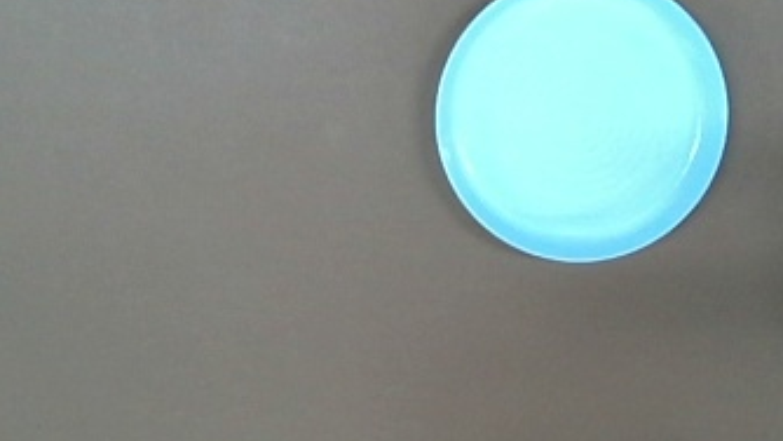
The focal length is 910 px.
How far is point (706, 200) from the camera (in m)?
0.603
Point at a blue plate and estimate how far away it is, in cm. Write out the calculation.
Pixel: (580, 95)
Opposite edges: (437, 116), (727, 116)
Span in pixels = 727 - 437 = 290 px
Physical span ~ 18.6 cm
Depth = focal length * physical span / span in pixels = 910 * 18.6 / 290 = 58.4 cm
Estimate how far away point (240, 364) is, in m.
0.630
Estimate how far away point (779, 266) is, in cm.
60.8
